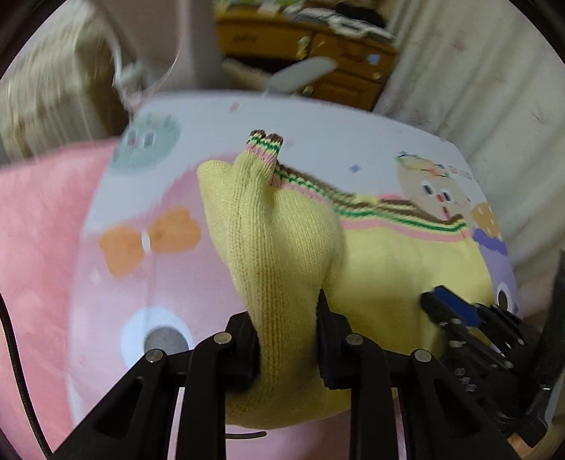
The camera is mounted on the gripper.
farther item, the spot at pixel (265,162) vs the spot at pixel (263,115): spot at pixel (263,115)
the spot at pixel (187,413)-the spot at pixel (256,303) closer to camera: spot at pixel (187,413)
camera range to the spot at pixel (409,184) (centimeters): 29.0
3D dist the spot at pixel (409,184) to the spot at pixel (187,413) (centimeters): 34.5
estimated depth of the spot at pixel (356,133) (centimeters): 32.3
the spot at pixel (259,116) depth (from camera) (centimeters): 30.4
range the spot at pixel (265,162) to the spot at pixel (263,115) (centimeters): 21.1
